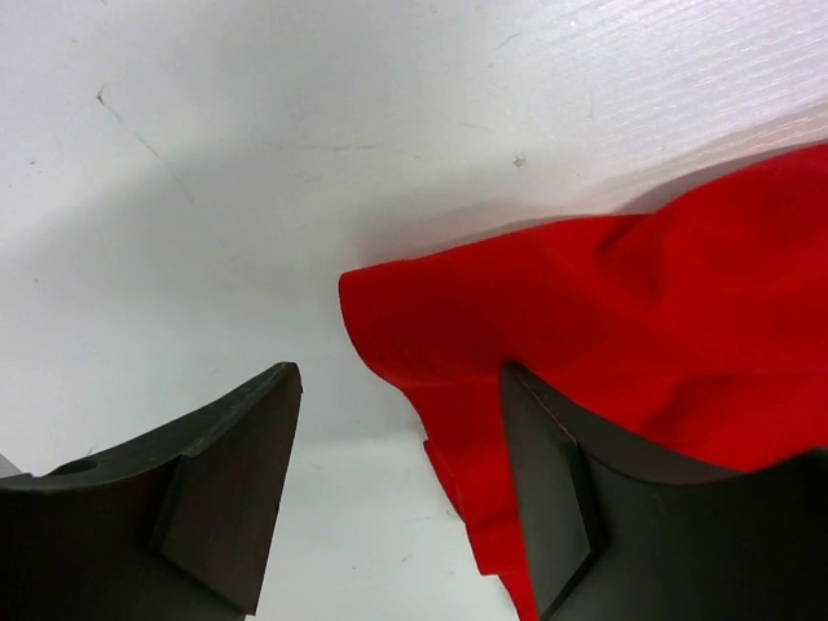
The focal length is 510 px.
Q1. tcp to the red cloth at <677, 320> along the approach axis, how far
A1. Roughly 5 millimeters ahead of the tips.

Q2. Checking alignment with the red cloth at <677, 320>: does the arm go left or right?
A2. Right!

